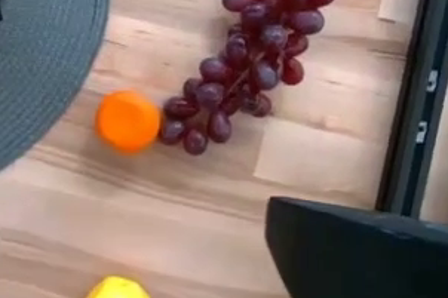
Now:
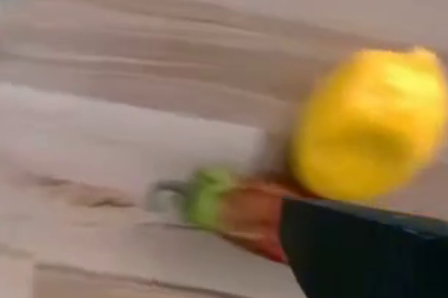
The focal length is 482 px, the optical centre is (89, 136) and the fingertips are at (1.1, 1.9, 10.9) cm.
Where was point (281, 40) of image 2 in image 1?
[71, 261]
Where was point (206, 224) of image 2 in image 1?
out of view
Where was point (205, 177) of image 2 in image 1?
out of view
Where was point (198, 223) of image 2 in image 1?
out of view
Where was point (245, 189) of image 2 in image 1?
out of view
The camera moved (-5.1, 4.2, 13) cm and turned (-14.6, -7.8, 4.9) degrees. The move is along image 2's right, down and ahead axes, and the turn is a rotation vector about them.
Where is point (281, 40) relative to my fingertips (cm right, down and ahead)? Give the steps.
Same point in image 1: (71, 261)
Lens distortion: small
Corrected for the turn = (71, 261) rotated by (14.6, 7.8, -4.9) degrees = (142, 134)
Shift in x = 142 - 281 = -139 px
Pixels from centre = 142 - 89 = 53 px
Depth = (focal length * move right - pixels from centre * move ahead) / shift = (482 * (-5.1) - 53 * 13) / (-139) = (-2458.2 - 689) / (-139) = -3147.2 / (-139) = 22.6 cm
Right of the camera = (x - centre x) * depth / focal length = (281 - 89) * 22.6 / 482 = 9.0 cm
Down from the camera = (y - centre y) * depth / focal length = (40 - 136) * 22.6 / 482 = -4.5 cm
From the fingertips = (right, down, depth) - fingertips = (9.0, -4.5, 22.6) - (1.1, 1.9, 10.9) = (7.9, -6.4, 11.7) cm
Would closing now pinch that exact spot? no
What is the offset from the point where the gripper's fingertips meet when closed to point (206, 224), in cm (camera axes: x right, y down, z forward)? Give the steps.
Same point in image 1: out of view, so can't triangulate
Depth ≈ 21.5 cm
Right of the camera = (x - centre x) * depth / focal length = (206 - 89) * 21.5 / 482 = 5.2 cm
Down from the camera = (y - centre y) * depth / focal length = (224 - 136) * 21.5 / 482 = 3.9 cm
From the fingertips = (right, down, depth) - fingertips = (5.2, 3.9, 21.5) - (1.1, 1.9, 10.9) = (4.1, 2.0, 10.6) cm
Would closing now pinch that exact spot? no
